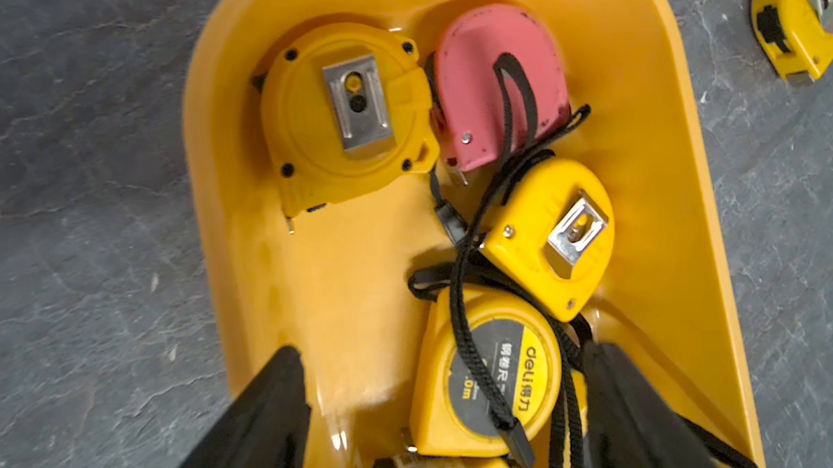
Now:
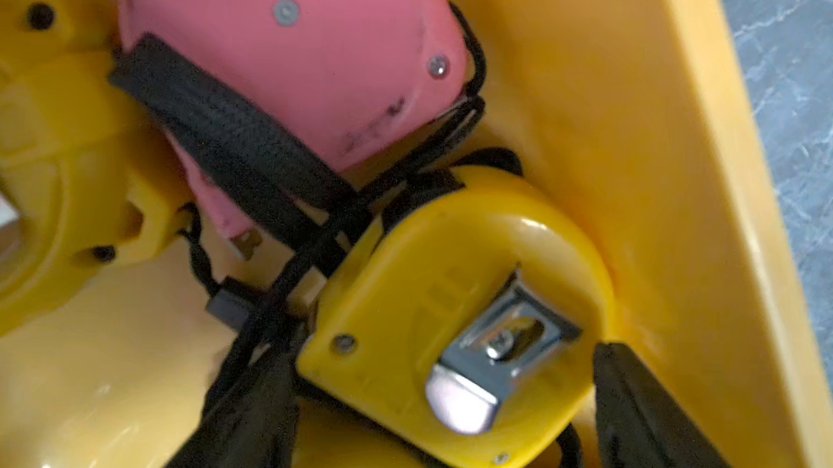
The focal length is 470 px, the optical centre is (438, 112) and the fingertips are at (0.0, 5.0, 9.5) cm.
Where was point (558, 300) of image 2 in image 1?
[600, 210]
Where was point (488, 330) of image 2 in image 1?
[570, 223]
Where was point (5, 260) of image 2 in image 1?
[382, 155]
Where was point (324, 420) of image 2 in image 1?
[484, 280]
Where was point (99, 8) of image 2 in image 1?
[418, 51]
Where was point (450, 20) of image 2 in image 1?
[566, 91]
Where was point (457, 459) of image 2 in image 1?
[553, 303]
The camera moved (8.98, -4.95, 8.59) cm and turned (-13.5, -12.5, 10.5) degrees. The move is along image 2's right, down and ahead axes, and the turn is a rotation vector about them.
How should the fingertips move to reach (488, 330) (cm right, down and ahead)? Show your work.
Same point in image 1: (570, 223)
Lens distortion: small
With the camera's turn undone = (570, 223) rotated by (13.5, 12.5, -10.5) degrees = (695, 78)
Shift in y = 78 - 330 = -252 px
Pixels from centre = 78 - 112 = -34 px
Depth = (focal length * move down - pixels from centre * move ahead) / shift = (470 * (-4.95) - (-34) * 8.59) / (-252) = (-2326.5 - (-292.06)) / (-252) = -2034.44 / (-252) = 8.1 cm
Right of the camera ~ 0.9 cm
Down from the camera ~ 3.5 cm
Offset = (right, down, depth) - fingertips = (0.9, 3.5, 8.1) - (0.0, 5.0, 9.5) = (0.9, -1.5, -1.4) cm
Would the fingertips close on that exact spot? no
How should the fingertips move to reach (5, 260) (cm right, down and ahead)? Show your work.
Same point in image 1: (382, 155)
Lens distortion: small
With the camera's turn undone = (382, 155) rotated by (13.5, 12.5, -10.5) degrees = (483, 44)
Shift in x = 483 - 5 = 478 px
Pixels from centre = 483 - 438 = 45 px
Depth = (focal length * move right - pixels from centre * move ahead) / shift = (470 * 8.98 - 45 * 8.59) / 478 = (4220.6 - 386.55) / 478 = 3834.05 / 478 = 8.0 cm
Right of the camera = (x - centre x) * depth / focal length = (5 - 438) * 8.0 / 470 = -7.4 cm
Down from the camera = (y - centre y) * depth / focal length = (260 - 112) * 8.0 / 470 = 2.5 cm
Offset = (right, down, depth) - fingertips = (-7.4, 2.5, 8.0) - (0.0, 5.0, 9.5) = (-7.4, -2.5, -1.5) cm
Would the fingertips close on that exact spot? no
